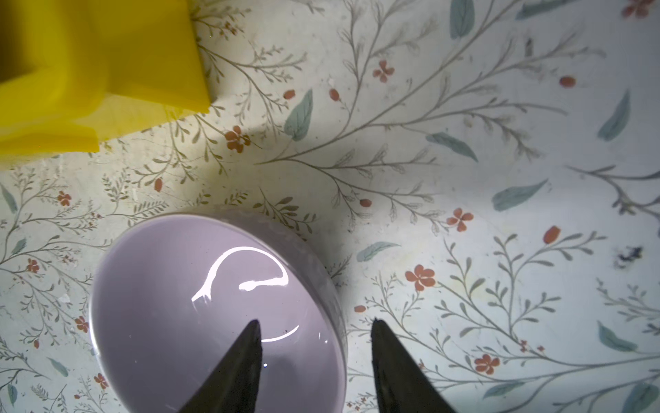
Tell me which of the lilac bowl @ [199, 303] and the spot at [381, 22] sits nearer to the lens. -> the spot at [381, 22]
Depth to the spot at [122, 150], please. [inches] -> 7.5 in
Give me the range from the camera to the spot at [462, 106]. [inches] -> 5.6 in
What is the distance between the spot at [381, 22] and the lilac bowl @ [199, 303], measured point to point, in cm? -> 23.0 cm
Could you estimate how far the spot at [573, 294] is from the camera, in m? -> 0.149 m
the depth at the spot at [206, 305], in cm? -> 19.0 cm
